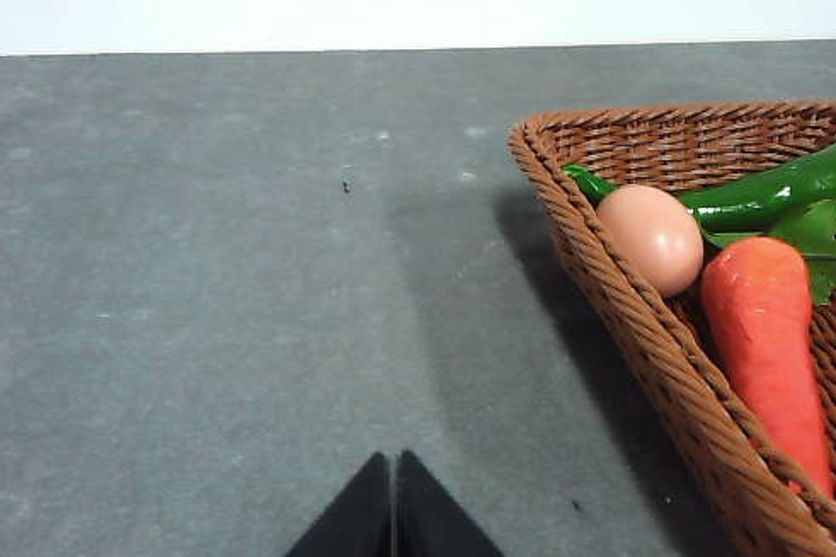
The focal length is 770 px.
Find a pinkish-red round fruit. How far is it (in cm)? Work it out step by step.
Location: (652, 235)
Edges: (612, 192), (698, 275)
Size in the image = √((698 - 612)² + (275 - 192)²) = 120 px
Physical size ≈ 5.3 cm
Distance = focal length × physical size / size in the image = 770 × 5.3 / 120 = 34.0 cm
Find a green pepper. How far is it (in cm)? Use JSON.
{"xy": [807, 179], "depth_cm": 37.1}
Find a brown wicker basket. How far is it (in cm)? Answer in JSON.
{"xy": [654, 339], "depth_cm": 24.7}
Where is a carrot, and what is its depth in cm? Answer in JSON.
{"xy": [768, 346], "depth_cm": 27.6}
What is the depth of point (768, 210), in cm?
37.5
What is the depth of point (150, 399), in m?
0.315
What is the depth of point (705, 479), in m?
0.255
